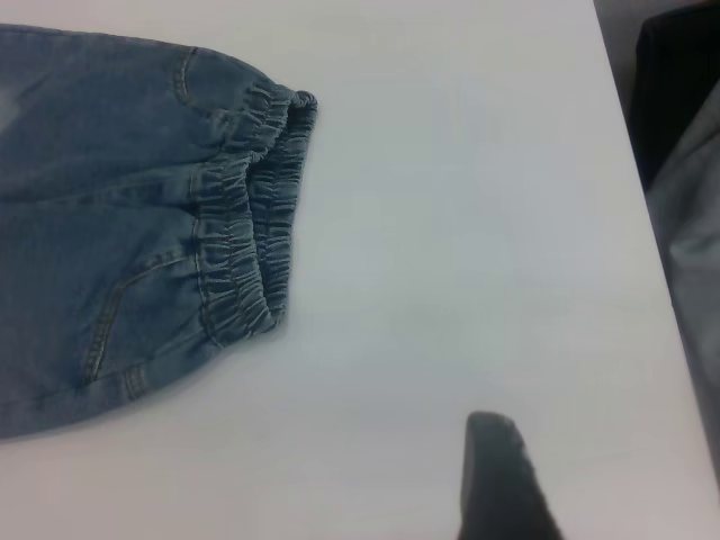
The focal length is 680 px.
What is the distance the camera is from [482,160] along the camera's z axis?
1.696 feet

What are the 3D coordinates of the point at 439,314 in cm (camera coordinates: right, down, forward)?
(5.6, 2.6, 45.1)

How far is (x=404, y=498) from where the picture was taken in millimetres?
390

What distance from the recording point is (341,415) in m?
0.419

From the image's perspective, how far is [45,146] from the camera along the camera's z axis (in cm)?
54.4

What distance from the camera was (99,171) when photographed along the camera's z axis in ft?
1.732

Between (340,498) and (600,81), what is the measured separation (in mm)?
383

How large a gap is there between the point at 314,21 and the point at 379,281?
27.9cm

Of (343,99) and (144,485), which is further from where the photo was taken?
(343,99)

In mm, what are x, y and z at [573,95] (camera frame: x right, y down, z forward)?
(173, -143, 545)

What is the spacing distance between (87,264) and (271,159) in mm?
155

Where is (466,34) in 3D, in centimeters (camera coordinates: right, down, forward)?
(9.6, -20.7, 59.1)

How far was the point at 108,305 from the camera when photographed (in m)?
0.466

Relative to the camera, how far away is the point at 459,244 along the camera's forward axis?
18.85 inches

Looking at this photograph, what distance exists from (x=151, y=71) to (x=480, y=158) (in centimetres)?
28.7

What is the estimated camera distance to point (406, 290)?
462 mm

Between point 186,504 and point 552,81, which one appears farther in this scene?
point 552,81

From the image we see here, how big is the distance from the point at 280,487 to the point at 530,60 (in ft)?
1.291

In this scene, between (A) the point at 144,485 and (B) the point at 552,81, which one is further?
(B) the point at 552,81

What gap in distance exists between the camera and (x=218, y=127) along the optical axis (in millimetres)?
542

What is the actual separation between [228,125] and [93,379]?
0.729 feet
